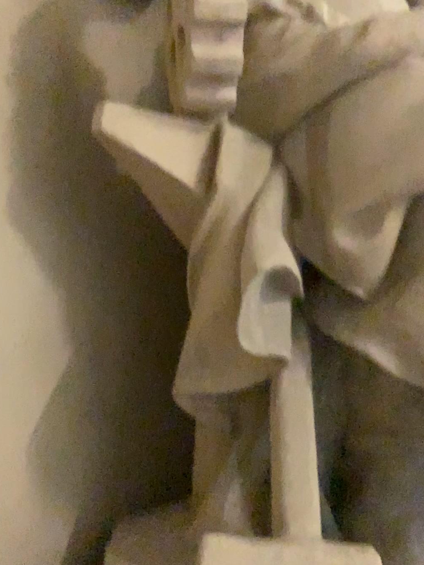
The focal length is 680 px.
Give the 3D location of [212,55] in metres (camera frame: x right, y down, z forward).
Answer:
(0.00, -0.49, 1.48)

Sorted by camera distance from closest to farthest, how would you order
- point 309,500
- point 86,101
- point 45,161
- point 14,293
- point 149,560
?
point 309,500 → point 149,560 → point 14,293 → point 45,161 → point 86,101

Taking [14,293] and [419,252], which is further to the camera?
[14,293]

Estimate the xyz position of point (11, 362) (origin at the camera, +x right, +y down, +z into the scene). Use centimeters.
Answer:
(-50, 20, 172)

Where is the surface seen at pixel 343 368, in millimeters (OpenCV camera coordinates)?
(324, 213, 1647)

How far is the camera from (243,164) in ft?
5.37

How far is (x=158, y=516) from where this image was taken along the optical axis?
1831mm

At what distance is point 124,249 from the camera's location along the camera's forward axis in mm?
2150

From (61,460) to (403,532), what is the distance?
3.05 feet

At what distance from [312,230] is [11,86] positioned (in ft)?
2.78

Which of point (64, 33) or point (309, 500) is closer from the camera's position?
point (309, 500)

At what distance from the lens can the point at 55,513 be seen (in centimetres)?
186

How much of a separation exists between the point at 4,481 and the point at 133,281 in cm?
74

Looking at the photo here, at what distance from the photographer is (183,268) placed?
2297 millimetres

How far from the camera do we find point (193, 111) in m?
1.63

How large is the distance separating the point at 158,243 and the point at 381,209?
1.01 m

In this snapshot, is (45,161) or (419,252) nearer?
(419,252)

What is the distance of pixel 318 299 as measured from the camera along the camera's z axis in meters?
1.60

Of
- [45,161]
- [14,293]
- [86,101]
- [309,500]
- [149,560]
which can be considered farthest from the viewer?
[86,101]

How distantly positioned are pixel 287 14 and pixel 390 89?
53cm

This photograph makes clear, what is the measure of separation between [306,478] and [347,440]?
0.33 metres

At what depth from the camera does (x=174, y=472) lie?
2.26 metres

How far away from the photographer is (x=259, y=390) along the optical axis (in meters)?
1.62
